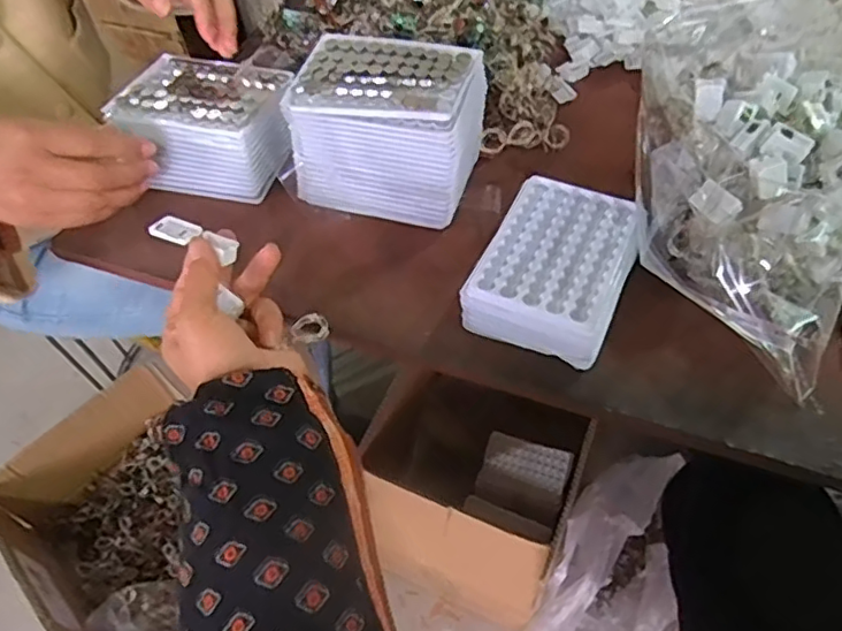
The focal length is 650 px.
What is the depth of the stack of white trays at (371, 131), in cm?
50.9
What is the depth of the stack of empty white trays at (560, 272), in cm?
45.7
